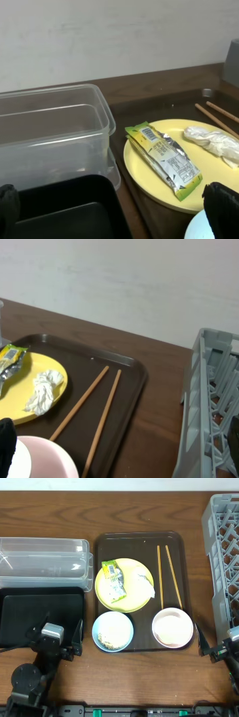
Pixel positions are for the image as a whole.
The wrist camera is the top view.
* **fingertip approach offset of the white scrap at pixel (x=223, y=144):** 7.9 inches.
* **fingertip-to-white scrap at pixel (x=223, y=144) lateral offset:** Right: 6.5 inches.
